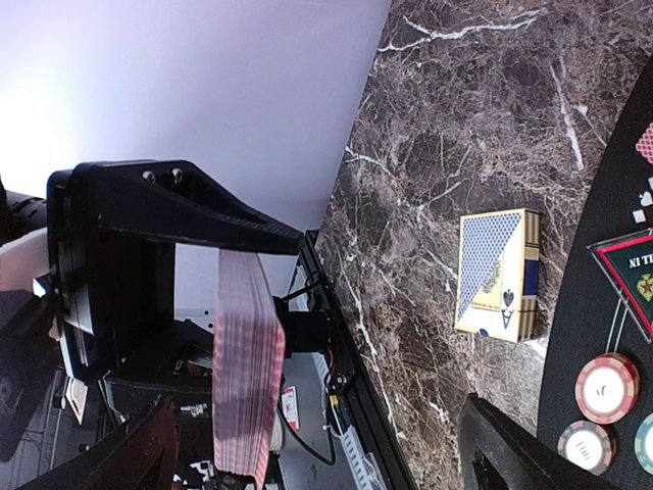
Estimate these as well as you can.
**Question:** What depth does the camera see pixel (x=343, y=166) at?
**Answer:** 21.1 in

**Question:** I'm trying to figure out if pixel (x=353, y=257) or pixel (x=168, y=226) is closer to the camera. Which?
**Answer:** pixel (x=168, y=226)

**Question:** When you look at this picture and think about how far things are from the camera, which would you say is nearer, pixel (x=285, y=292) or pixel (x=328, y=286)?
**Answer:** pixel (x=328, y=286)

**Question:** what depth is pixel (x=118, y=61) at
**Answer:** 15.9 in

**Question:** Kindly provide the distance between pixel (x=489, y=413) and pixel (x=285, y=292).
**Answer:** 27.1 in

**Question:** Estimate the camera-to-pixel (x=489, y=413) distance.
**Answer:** 3.1 in

